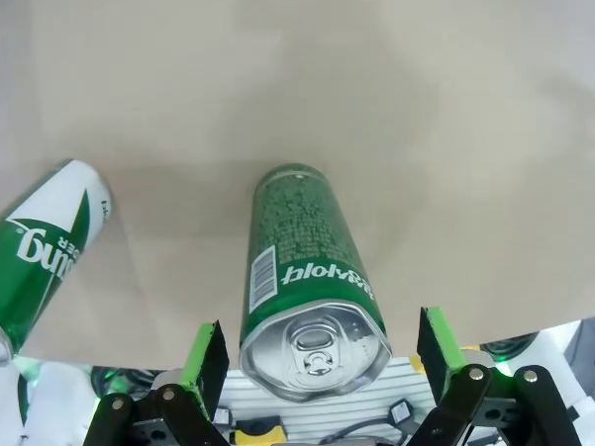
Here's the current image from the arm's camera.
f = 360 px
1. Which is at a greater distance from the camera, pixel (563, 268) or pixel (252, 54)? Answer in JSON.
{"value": "pixel (563, 268)"}
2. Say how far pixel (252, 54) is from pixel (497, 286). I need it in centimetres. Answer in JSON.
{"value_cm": 27.5}
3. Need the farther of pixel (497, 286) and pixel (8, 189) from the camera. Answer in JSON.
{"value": "pixel (497, 286)"}
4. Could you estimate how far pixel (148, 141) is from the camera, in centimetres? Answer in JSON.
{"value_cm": 20.6}
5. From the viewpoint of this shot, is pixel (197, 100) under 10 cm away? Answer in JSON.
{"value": false}
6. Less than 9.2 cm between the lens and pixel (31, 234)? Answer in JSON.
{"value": false}
